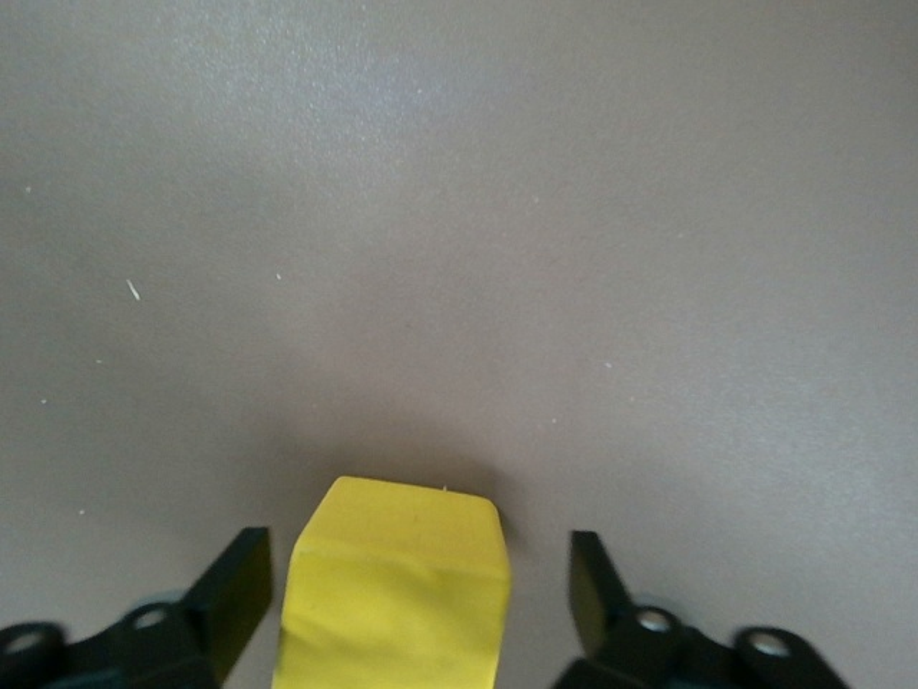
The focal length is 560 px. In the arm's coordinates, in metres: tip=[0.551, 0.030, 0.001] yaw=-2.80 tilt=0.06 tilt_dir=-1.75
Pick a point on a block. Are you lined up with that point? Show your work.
Block: at (393, 586)
Spot straight below the gripper: (426, 548)
Error right in the image: about -0.005 m
Error up in the image: about 0.011 m, after correcting for the viewing angle (in raw pixels, the point is below the landing spot)
Image right, in the arm's axes = (cos(yaw), sin(yaw)) = (cos(-2.80), sin(-2.80)) = (-0.942, -0.335)
Image up, in the arm's axes = (-sin(yaw), cos(yaw)) = (0.335, -0.942)
Move = error right * image right + error up * image up = -0.005 * (-0.942, -0.335) + 0.011 * (0.335, -0.942) = (0.008, -0.009) m
Goal = tip + move = (0.551, 0.030) + (0.008, -0.009) = (0.559, 0.021) m
Length of the move = sqrt(0.008^2 + (-0.009)^2) = 0.012 m
Lined up (within 0.02 m)? 0.012 < 0.02, so yes
